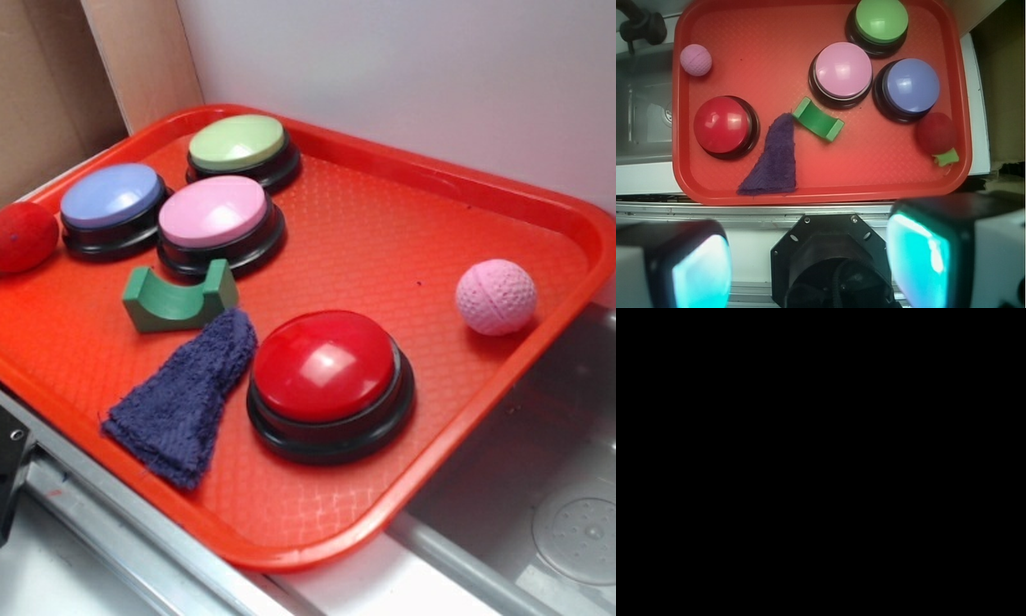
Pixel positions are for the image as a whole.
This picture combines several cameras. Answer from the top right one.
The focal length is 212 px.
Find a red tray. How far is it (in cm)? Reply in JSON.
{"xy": [764, 38], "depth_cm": 29.3}
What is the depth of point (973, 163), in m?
0.302
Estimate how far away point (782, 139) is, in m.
0.278
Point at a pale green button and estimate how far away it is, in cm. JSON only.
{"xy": [880, 22], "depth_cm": 26.6}
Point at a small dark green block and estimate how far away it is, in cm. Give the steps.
Position in the image: (818, 119)
Endpoints: (798, 106), (838, 134)
Apparent span = sqrt((838 - 798)^2 + (134 - 106)^2) = 49 px
True span: about 6.0 cm
Distance = focal length * true span / apparent span = 212 * 6.0 / 49 = 26.0 cm
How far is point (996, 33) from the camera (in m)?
0.280
